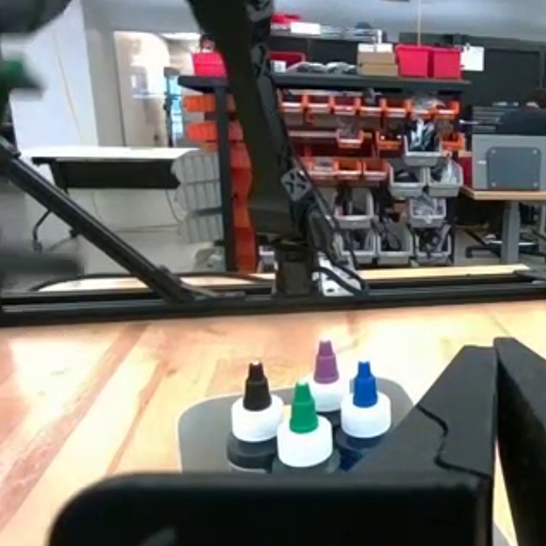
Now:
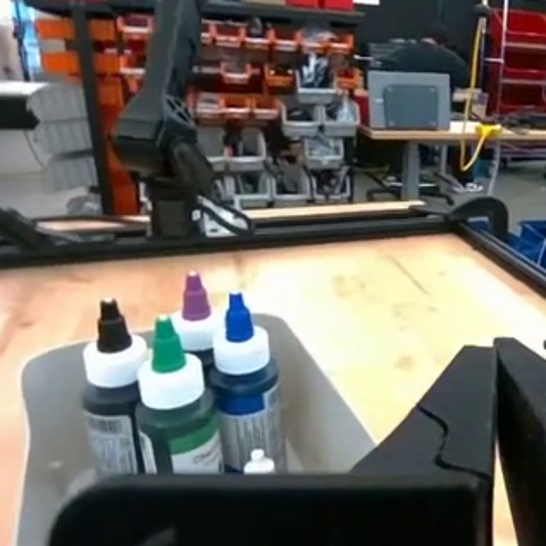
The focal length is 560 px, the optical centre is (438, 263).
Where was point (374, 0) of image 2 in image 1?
[479, 67]
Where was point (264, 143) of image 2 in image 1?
[372, 203]
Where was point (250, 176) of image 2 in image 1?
[358, 234]
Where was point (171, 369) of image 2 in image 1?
[306, 430]
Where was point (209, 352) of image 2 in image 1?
[336, 413]
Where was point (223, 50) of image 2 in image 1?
[339, 118]
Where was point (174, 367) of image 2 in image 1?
[309, 428]
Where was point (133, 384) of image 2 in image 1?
[271, 440]
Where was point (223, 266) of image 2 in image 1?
[337, 324]
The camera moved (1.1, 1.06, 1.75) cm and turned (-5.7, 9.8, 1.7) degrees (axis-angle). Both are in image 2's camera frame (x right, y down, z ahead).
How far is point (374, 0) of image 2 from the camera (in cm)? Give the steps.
In image 1: (479, 67)
Lens distortion: small
With the camera's turn undone = (479, 67) rotated by (5.7, -9.8, -1.7) degrees = (376, 1)
Disparity in x = 376 - 374 = 2 px, too small to triangulate
Depth by eye ≈ 446.2 cm
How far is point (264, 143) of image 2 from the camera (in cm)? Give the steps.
In image 1: (372, 203)
Lens distortion: small
With the camera's turn undone = (372, 203) rotated by (5.7, -9.8, -1.7) degrees = (267, 146)
Disparity in x = 267 - 264 = 3 px, too small to triangulate
Depth by eye ≈ 216.5 cm
